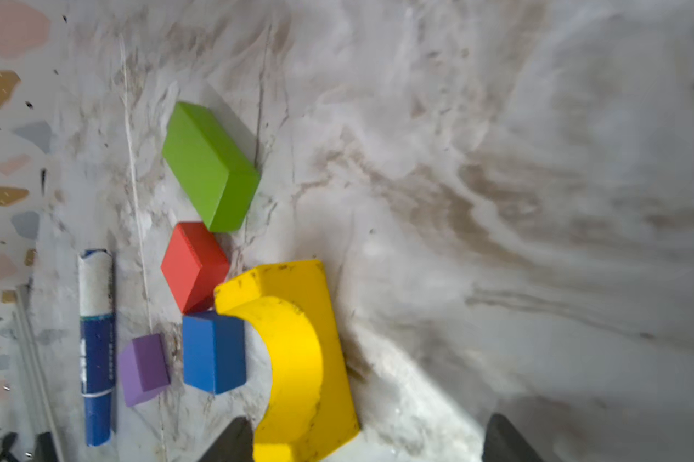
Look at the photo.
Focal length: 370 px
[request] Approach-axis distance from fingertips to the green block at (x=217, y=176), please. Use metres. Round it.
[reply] 0.09
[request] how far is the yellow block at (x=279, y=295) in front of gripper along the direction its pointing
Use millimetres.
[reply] 34
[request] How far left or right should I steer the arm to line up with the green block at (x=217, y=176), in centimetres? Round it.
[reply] left by 6
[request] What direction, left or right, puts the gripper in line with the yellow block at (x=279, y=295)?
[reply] left
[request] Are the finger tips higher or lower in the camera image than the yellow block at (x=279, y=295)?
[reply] lower
